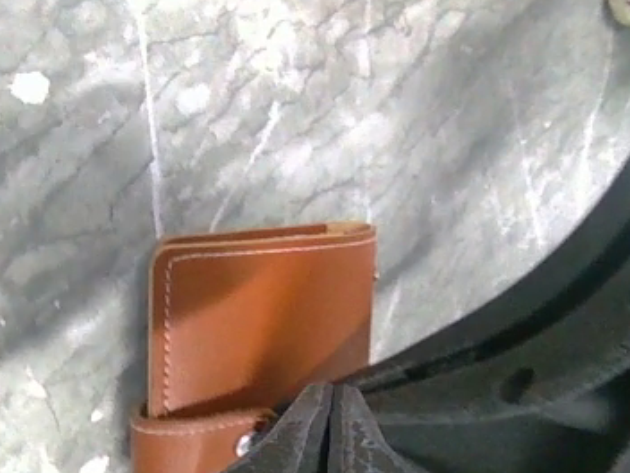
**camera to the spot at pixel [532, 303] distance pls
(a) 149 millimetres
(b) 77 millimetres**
a

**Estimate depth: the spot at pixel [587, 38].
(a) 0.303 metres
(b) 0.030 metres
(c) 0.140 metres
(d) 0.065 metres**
a

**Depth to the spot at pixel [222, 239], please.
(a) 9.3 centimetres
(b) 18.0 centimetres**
b

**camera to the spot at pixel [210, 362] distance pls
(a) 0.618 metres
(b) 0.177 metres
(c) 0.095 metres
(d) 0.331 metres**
b

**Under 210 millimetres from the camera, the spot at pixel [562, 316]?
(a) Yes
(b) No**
a

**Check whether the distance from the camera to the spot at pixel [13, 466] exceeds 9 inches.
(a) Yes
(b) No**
b

